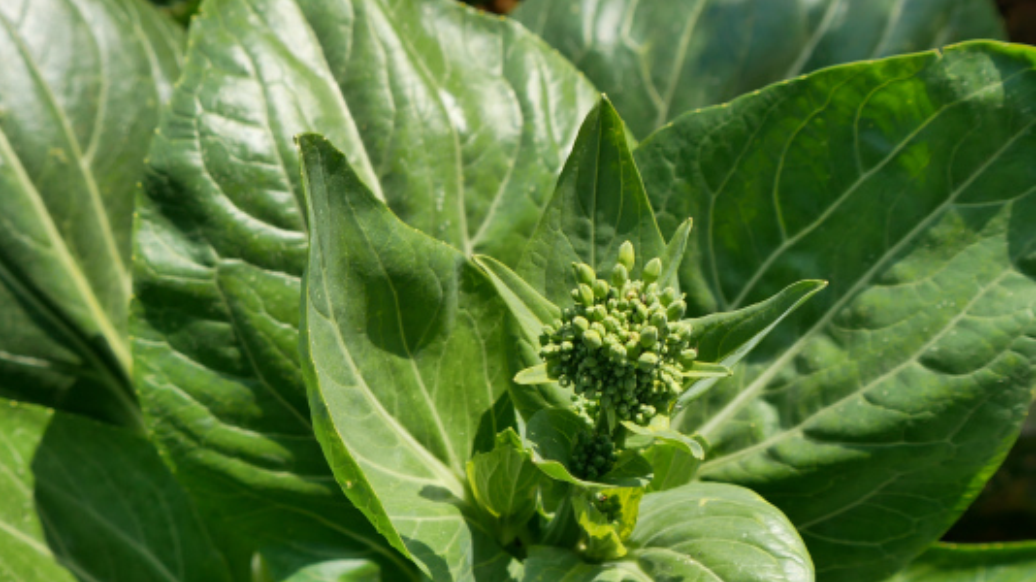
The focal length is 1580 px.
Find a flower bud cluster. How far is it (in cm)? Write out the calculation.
Location: (621, 340)
Opposite edges: (623, 243), (633, 421)
Apparent size = √((633 − 623)² + (421 − 243)²) = 178 px
Physical size ≈ 3.3 cm
Depth = focal length × physical size ÷ apparent size = 1580 × 3.3 ÷ 178 = 29.3 cm
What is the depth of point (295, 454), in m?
0.38
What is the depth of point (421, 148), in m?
0.39
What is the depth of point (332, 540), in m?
0.39
